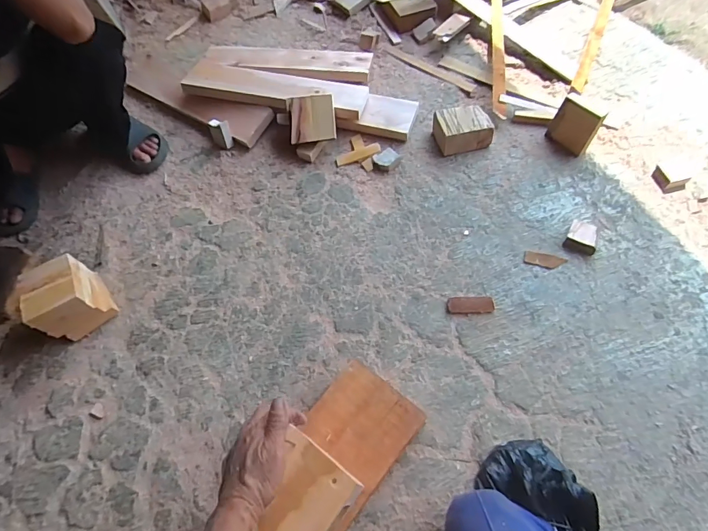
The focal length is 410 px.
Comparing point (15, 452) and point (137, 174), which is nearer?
point (15, 452)

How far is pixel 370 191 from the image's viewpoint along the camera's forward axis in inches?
37.81

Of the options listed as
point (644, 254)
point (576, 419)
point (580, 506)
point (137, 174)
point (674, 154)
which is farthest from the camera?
point (137, 174)

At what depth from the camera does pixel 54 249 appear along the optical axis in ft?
3.068

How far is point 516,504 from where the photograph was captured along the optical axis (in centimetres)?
57.1

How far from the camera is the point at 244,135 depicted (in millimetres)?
1022

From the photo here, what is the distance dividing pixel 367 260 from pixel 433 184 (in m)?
0.253

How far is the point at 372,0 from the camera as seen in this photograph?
1246 mm

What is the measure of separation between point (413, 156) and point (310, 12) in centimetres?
67.4

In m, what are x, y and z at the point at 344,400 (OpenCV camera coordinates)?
(-0.017, 0.222, 0.670)

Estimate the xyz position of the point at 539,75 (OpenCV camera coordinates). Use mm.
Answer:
(496, -510, 1093)

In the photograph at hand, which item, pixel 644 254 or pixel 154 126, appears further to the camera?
pixel 154 126

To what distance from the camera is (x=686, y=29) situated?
1.258 metres

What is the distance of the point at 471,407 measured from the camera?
0.709 metres

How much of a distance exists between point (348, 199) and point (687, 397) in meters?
0.739

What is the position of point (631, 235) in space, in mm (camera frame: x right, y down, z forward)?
(571, -62, 840)

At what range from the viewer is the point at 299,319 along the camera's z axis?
0.813 m

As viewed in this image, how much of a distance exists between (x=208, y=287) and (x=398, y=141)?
1.882 ft

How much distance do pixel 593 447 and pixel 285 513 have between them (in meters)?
0.506

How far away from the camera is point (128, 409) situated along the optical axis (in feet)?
2.451

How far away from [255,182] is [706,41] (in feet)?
4.621

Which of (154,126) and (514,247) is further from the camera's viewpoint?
(154,126)

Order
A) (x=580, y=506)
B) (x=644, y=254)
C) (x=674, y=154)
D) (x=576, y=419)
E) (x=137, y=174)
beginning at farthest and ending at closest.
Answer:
1. (x=137, y=174)
2. (x=674, y=154)
3. (x=644, y=254)
4. (x=576, y=419)
5. (x=580, y=506)
